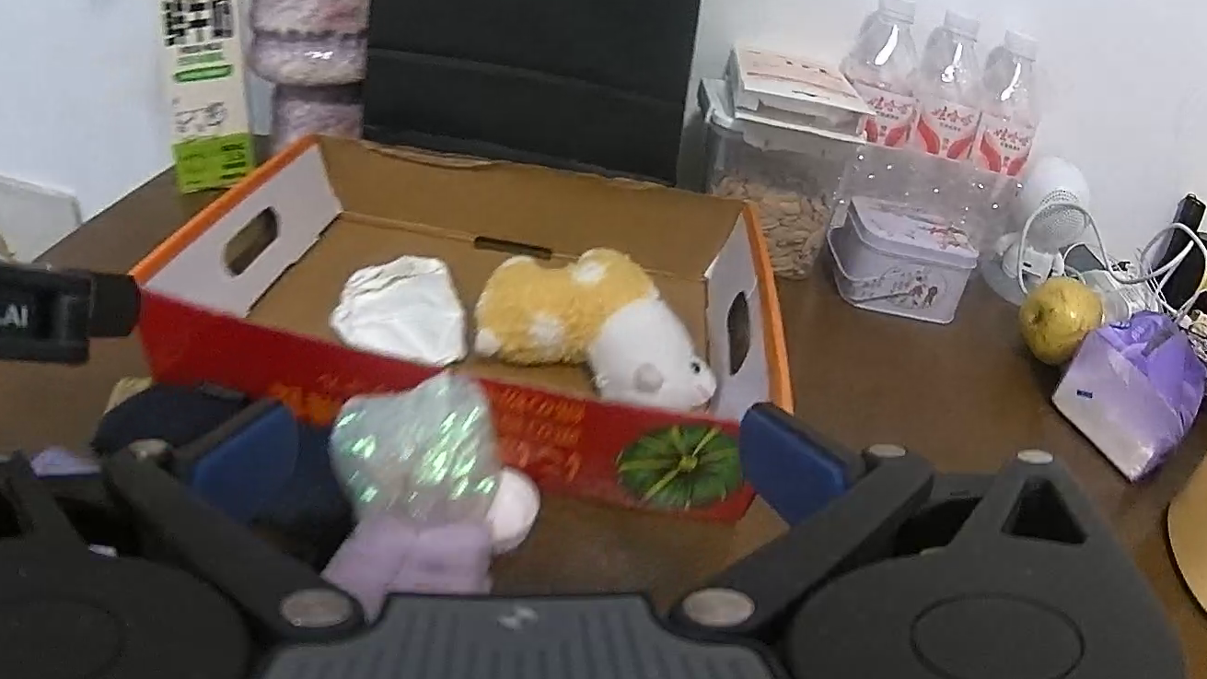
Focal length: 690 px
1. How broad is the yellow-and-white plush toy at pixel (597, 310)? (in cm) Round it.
About 7 centimetres.
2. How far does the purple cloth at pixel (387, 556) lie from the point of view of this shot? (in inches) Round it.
About 9 inches.
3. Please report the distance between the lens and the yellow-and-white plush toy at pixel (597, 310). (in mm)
About 371 millimetres.
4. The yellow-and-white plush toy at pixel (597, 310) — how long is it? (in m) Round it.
About 0.12 metres.
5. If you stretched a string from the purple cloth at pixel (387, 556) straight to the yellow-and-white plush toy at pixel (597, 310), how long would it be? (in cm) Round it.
About 18 centimetres.
